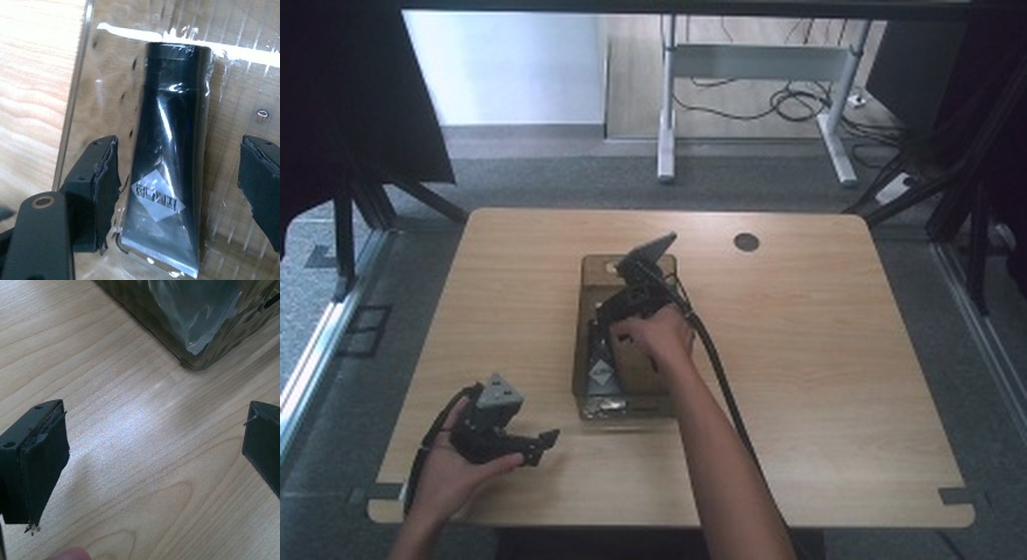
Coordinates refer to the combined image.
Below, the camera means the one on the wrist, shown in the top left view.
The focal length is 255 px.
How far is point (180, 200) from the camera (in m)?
0.150
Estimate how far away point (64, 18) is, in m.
0.205
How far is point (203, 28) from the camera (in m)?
0.160
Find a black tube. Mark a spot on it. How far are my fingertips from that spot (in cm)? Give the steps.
Where the fingertips would meet: pixel (177, 154), depth ≈ 11.2 cm
Black tube: pixel (170, 163), depth ≈ 14.7 cm
Forward = object depth - fingertip depth = 14.7 - 11.2 = 3.5 cm
Right of the fingertips ≈ -0.1 cm
Down from the fingertips ≈ 0.7 cm
Distance = sqrt(forward^2 + right^2 + down^2) = sqrt(3.5^2 + (-0.1)^2 + 0.7^2) = 3.6 cm
